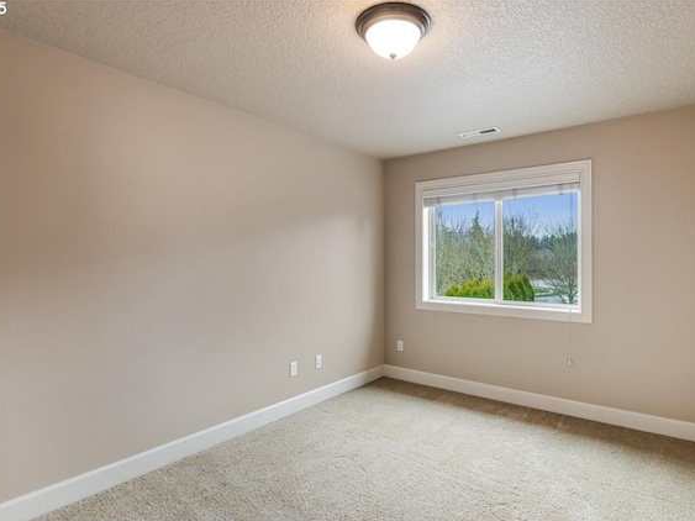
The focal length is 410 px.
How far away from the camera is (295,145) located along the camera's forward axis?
372 cm

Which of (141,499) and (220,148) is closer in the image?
(141,499)

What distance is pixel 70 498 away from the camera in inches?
90.1

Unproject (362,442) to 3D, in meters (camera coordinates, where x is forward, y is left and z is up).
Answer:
(3.07, -0.11, -1.35)

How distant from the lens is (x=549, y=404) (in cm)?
373

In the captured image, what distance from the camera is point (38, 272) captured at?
7.27ft

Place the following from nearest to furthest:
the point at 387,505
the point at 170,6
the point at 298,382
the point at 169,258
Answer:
the point at 170,6 < the point at 387,505 < the point at 169,258 < the point at 298,382

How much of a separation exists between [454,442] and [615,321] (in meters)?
1.68

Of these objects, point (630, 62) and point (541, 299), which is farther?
point (541, 299)

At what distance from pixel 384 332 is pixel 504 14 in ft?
11.5

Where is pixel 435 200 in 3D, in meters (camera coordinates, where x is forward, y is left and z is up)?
(4.50, -0.95, 0.65)

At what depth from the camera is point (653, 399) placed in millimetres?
3271

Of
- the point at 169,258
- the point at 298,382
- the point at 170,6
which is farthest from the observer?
the point at 298,382

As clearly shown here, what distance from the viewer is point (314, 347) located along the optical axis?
3.90 m

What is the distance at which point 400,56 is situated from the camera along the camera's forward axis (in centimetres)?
207

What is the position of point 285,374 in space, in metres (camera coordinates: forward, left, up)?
(3.61, 0.54, -1.00)

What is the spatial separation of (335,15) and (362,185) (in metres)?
2.58

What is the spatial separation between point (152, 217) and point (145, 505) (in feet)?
5.54

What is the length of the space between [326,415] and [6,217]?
266 centimetres

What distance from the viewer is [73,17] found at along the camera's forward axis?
1985 mm

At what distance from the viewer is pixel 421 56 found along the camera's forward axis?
237 cm

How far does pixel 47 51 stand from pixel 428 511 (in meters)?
3.24

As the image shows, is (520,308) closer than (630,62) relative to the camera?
No
